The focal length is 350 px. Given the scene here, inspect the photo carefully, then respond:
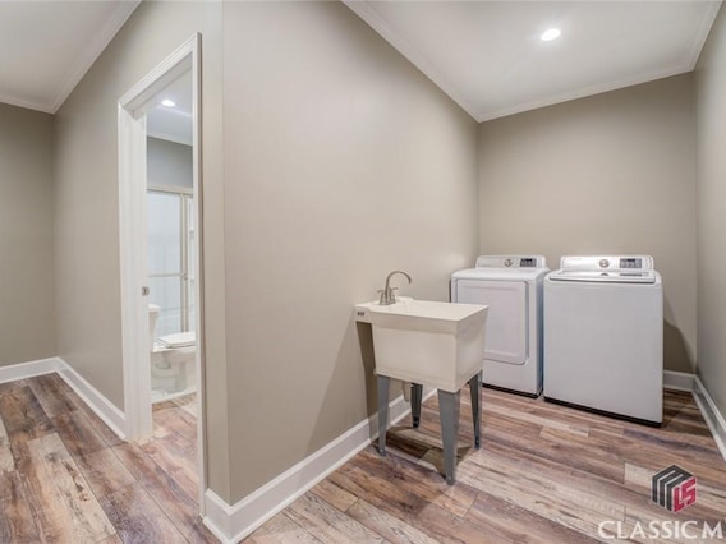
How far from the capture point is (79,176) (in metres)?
2.62

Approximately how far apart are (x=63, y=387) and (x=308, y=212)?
9.67 ft

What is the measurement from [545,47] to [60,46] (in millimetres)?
3393

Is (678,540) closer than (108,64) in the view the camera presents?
Yes

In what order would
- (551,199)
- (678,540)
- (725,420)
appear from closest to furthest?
(678,540)
(725,420)
(551,199)

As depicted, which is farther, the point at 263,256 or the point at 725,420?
the point at 725,420

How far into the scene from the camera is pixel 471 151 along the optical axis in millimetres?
3617

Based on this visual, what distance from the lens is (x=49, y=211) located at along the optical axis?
10.7 ft

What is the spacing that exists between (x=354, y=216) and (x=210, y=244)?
86cm

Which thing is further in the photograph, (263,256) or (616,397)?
(616,397)

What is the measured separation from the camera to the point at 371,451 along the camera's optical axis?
6.53 feet

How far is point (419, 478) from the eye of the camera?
175 cm

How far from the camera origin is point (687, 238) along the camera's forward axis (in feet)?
9.52

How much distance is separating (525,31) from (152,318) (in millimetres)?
3498

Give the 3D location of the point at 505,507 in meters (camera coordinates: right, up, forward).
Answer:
(0.62, -1.04, 1.56)

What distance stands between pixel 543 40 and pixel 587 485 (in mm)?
2718

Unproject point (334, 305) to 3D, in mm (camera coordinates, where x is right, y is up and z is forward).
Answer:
(-160, -182, 1849)

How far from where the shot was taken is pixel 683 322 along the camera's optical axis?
2.93m

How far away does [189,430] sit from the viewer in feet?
7.18

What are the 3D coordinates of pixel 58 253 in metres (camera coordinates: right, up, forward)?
(-2.94, 0.18, 3.19)

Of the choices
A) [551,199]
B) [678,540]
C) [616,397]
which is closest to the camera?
[678,540]

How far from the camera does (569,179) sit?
3.33m

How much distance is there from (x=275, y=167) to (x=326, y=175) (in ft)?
1.12
